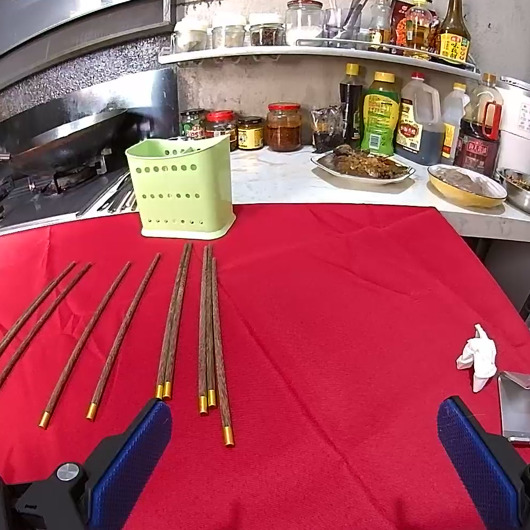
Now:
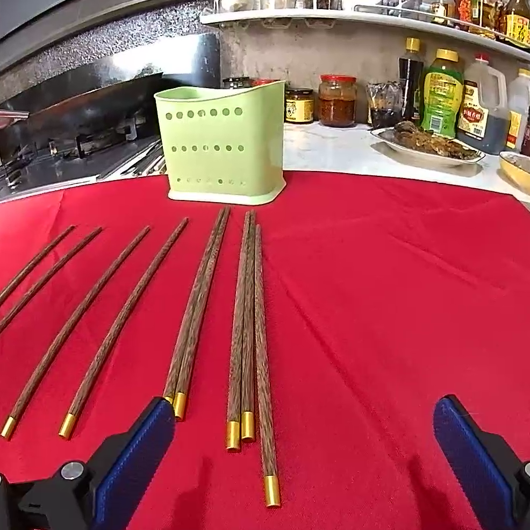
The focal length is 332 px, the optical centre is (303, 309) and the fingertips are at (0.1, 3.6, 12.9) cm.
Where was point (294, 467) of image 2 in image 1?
[243, 423]
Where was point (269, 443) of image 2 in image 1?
[225, 407]
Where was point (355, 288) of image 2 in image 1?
[285, 304]
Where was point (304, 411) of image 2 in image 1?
[248, 388]
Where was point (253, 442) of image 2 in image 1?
[216, 408]
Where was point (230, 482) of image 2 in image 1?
[199, 436]
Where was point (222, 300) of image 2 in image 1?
[190, 318]
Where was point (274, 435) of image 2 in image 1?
[228, 403]
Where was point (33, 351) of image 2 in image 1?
[54, 365]
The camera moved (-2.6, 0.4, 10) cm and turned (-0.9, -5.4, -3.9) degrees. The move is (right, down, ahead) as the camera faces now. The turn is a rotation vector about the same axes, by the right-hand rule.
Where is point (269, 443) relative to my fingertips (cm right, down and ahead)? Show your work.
In image 1: (225, 407)
Lens distortion: small
With the camera's turn undone = (225, 407) rotated by (0.9, 5.4, 3.9) degrees = (252, 395)
Disparity in y = 395 - 443 = -48 px
Pixels from centre = 395 - 309 = 86 px
Depth = (focal length × move down - pixels from centre × move ahead) / disparity = (332 × 0.4 - 86 × 10) / (-48) = (132.8 - 860) / (-48) = -727.2 / (-48) = 15.2 cm
Right of the camera ≈ -1.7 cm
Down from the camera ≈ 6.5 cm
From the fingertips = (right, down, depth) - fingertips = (-1.7, 6.5, 15.2) - (0.1, 3.6, 12.9) = (-1.8, 2.9, 2.3) cm
Between the fingers? no
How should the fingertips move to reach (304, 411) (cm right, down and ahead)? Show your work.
In image 1: (248, 388)
Lens distortion: small
With the camera's turn undone = (248, 388) rotated by (0.9, 5.4, 3.9) degrees = (275, 379)
Disparity in y = 379 - 411 = -32 px
Pixels from centre = 379 - 309 = 70 px
Depth = (focal length × move down - pixels from centre × move ahead) / disparity = (332 × 0.4 - 70 × 10) / (-32) = (132.8 - 700) / (-32) = -567.2 / (-32) = 17.7 cm
Right of the camera ≈ 0.0 cm
Down from the camera ≈ 5.6 cm
From the fingertips = (right, down, depth) - fingertips = (0.0, 5.6, 17.7) - (0.1, 3.6, 12.9) = (-0.1, 2.0, 4.8) cm
Between the fingers? no
